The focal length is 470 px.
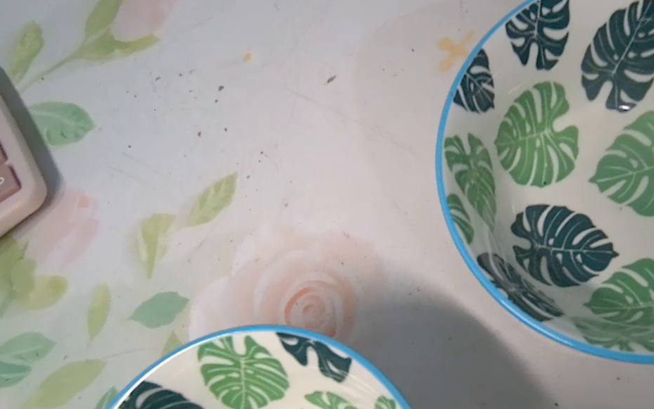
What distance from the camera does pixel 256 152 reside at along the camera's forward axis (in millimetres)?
249

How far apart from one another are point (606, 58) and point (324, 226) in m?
0.127

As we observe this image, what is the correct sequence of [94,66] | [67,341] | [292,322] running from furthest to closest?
[94,66] → [67,341] → [292,322]

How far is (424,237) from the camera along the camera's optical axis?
0.196 m

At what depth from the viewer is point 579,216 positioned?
0.163m

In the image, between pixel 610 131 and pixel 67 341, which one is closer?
pixel 610 131

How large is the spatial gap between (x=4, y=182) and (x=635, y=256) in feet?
0.955

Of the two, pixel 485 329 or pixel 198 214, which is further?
pixel 198 214

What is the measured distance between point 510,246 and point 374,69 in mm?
120

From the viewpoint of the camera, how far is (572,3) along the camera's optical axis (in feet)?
0.506

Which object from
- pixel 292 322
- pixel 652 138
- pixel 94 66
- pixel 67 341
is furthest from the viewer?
pixel 94 66

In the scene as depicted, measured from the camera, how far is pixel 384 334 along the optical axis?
0.606 ft

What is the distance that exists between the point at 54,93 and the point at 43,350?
14.2 cm

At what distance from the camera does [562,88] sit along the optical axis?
0.541ft

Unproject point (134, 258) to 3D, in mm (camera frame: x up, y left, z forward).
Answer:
(-27, 88, 248)

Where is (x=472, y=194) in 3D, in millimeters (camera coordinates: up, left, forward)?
(3, -46, 146)

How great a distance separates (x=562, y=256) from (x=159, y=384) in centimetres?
14.1

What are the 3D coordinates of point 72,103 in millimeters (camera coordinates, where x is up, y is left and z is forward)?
(47, 134, 310)

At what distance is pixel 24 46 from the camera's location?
0.347 metres

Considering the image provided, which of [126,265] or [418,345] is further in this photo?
[126,265]

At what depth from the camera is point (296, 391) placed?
15.4 cm

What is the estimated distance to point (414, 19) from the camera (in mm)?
249

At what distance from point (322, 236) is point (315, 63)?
8.9 centimetres
